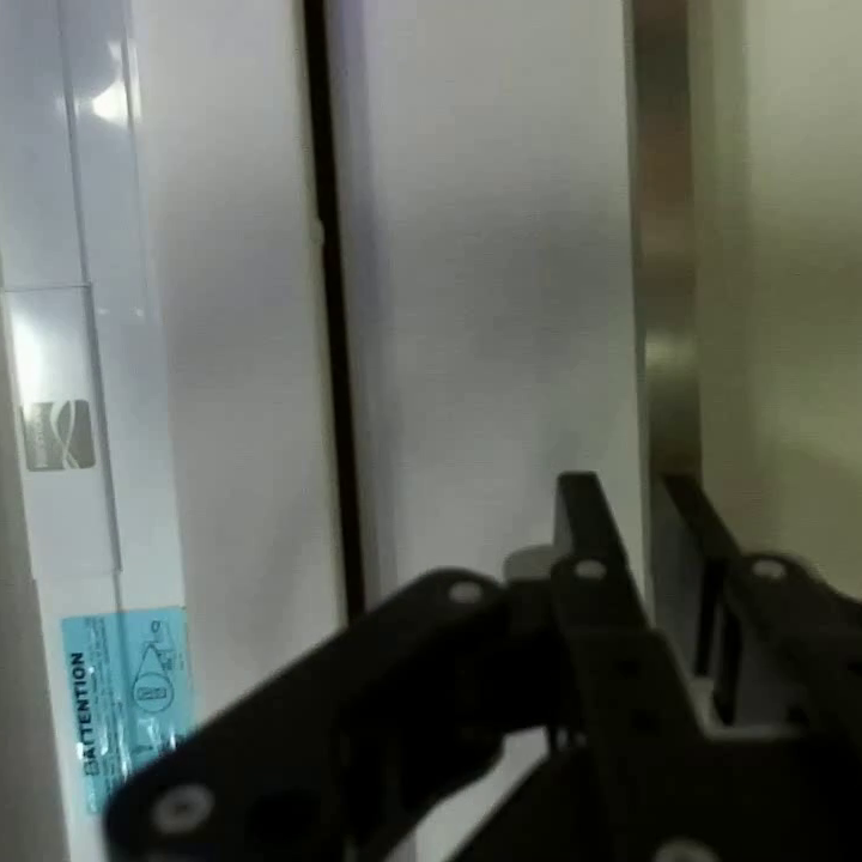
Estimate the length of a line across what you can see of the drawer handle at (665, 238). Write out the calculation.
Actual size ≈ 1.3 cm
Endpoints: (633, 240), (693, 238)
Apparent size = sqrt((693 - 633)^2 + (240 - 238)^2) = 60 px
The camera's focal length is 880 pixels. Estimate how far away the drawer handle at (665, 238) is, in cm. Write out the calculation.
Distance = focal length * actual size / apparent size = 880 * 1.3 / 60 = 19.1 cm
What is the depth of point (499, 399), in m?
0.212
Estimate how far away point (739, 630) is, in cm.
11.7
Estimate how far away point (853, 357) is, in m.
0.211
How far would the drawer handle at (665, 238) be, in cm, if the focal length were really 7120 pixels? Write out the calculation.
Distance = focal length * actual size / apparent size = 7120 * 1.3 / 60 = 154.3 cm
